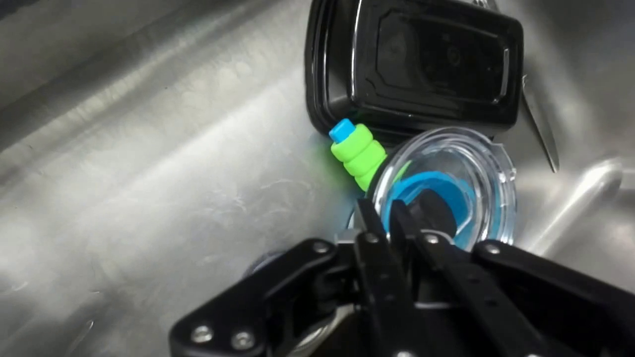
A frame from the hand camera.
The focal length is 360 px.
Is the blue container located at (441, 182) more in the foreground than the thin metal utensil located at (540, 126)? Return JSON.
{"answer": true}
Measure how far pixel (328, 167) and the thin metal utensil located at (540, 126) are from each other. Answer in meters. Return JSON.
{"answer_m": 0.276}
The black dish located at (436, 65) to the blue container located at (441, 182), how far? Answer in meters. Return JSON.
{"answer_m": 0.163}
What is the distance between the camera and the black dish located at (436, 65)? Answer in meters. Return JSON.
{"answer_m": 0.318}
